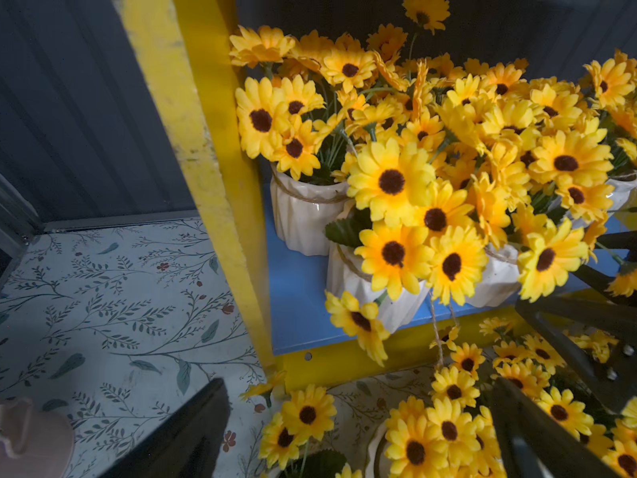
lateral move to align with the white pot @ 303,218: 4.8 centimeters to the left.
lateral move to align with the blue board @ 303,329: 4.6 centimeters to the left.
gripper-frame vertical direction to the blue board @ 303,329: Down.
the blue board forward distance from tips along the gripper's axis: 10.7 centimeters.
